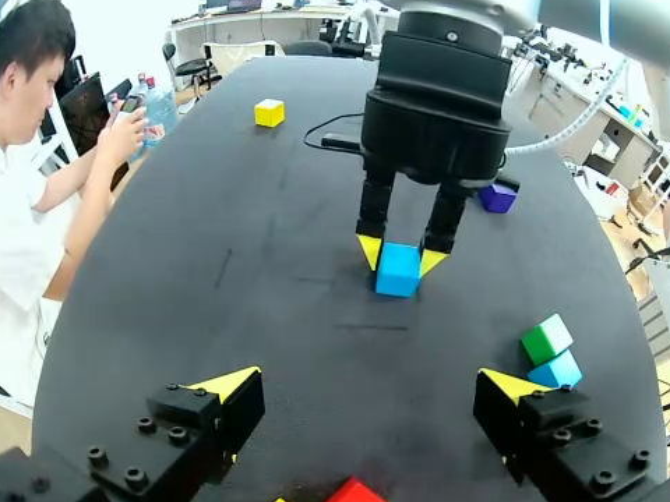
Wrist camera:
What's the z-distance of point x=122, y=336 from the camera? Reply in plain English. Roughly 7.6 inches from the viewpoint.
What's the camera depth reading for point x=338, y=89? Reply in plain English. 19.0 inches or so.
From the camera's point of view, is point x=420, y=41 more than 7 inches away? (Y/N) N.
